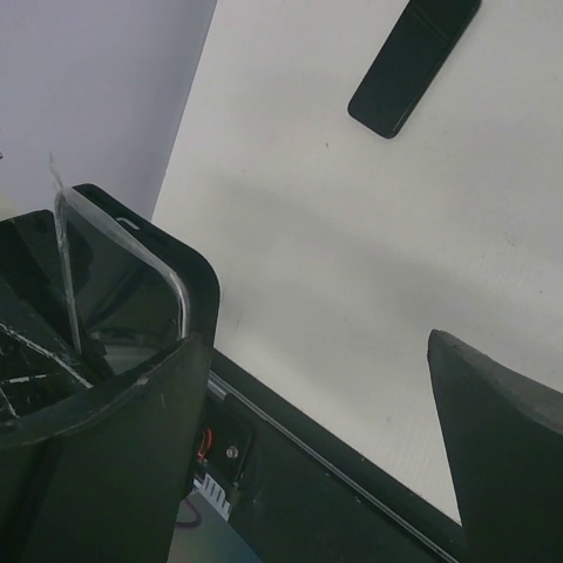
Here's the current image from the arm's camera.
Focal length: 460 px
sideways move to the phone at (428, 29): 0.10 metres to the right
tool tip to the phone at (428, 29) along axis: 0.37 metres
